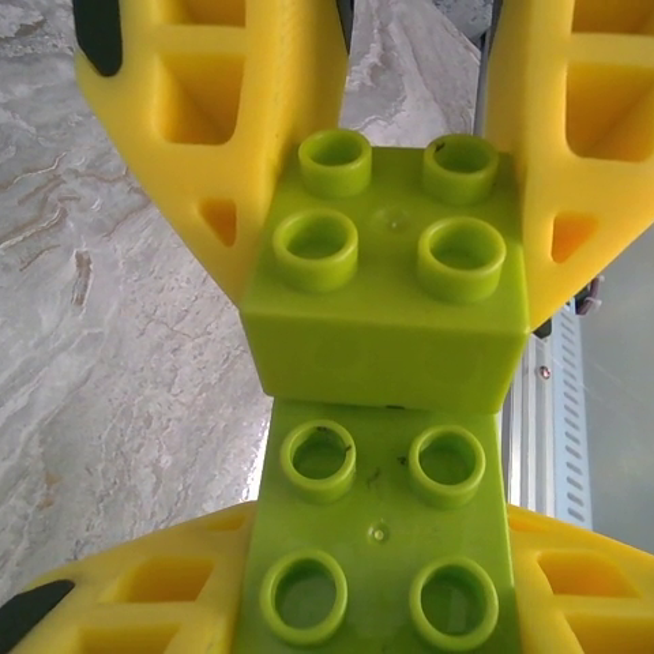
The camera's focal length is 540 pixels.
[request] How wide do my fingers need to spread to hold the lime-green six-stud plastic lego brick at [386, 299] (cm)? Round it.
[reply] 3 centimetres
